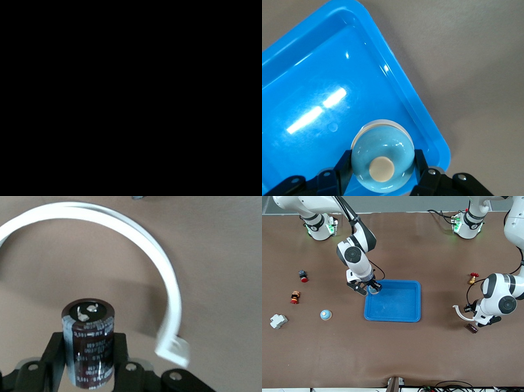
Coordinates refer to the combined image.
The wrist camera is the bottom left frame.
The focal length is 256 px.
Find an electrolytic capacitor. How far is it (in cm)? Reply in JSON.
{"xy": [87, 343], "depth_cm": 13.8}
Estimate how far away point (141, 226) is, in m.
0.18
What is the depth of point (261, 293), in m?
0.20
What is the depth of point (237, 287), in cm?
19.7
